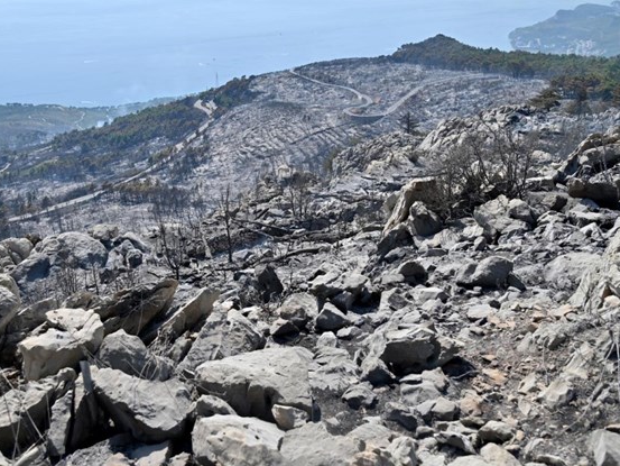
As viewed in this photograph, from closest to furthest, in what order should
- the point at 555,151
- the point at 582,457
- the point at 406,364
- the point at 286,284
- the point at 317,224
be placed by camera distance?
the point at 582,457 → the point at 406,364 → the point at 286,284 → the point at 317,224 → the point at 555,151

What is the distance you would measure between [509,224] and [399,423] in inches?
183

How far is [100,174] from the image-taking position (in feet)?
189

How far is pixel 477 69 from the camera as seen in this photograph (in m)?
58.6

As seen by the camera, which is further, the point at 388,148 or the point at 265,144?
the point at 265,144

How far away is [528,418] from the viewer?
3.66 metres

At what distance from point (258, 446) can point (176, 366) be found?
64.7 inches

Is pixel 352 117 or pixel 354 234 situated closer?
pixel 354 234

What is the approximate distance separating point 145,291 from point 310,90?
189 ft

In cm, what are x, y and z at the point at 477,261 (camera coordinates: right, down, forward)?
(190, 32, 692)

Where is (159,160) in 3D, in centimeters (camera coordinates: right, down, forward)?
(-1362, -660, 5334)

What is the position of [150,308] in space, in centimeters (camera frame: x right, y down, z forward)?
(-153, 72, 565)

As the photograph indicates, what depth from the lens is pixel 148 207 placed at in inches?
1475

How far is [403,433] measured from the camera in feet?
12.3

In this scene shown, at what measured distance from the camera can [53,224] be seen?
38.2 m

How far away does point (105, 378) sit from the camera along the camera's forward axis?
153 inches

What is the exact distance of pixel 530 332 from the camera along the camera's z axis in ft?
15.4

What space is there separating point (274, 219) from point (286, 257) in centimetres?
638

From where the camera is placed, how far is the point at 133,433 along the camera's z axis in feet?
12.0

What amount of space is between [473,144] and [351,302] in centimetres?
460

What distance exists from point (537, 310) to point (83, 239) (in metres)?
13.8

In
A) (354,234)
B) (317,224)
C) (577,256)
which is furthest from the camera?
(317,224)

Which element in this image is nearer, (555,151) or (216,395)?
(216,395)
